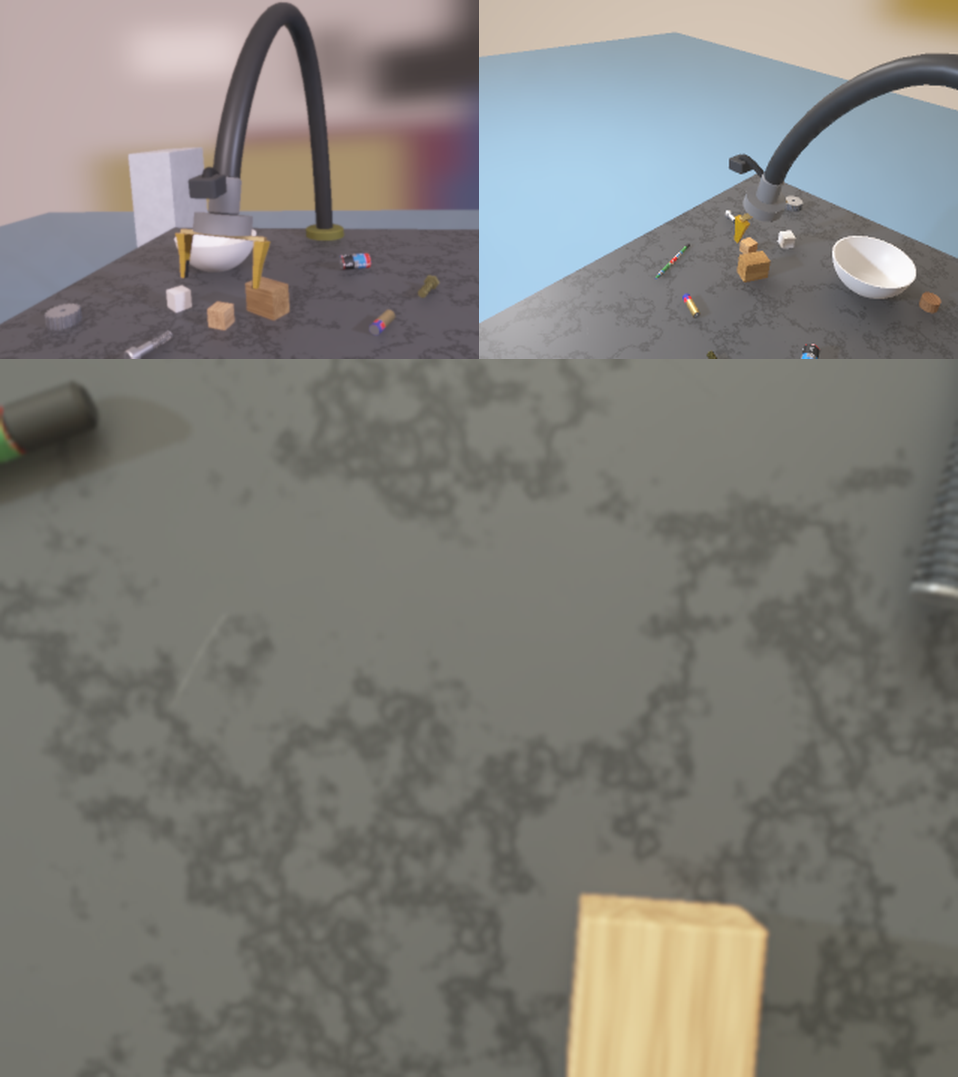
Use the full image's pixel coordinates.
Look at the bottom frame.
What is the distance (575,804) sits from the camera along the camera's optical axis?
0.183 m

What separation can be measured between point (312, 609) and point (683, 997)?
0.281 feet

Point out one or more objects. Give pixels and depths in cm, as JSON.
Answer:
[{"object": "cube", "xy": [664, 1001], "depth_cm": 15.5}]

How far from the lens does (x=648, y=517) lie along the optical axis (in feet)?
0.602

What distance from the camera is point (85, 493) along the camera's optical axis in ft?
0.625

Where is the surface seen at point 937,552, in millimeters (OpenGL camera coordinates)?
(70, 25, -167)

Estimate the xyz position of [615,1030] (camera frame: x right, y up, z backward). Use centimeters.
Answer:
(1.9, -4.4, -15.6)

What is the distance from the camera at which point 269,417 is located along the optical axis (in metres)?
0.189

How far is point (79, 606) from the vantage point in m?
0.190

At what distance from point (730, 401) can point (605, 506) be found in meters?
0.026

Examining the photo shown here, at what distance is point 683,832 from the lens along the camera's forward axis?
0.596 ft

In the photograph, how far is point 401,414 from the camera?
0.187 meters

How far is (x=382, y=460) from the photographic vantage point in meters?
0.187
